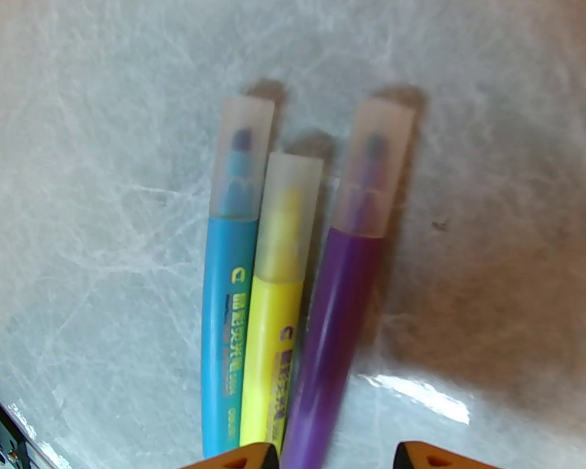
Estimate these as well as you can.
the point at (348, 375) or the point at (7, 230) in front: The point at (348, 375)
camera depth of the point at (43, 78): 15 centimetres
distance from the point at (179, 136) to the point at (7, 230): 14 centimetres
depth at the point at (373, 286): 11 centimetres
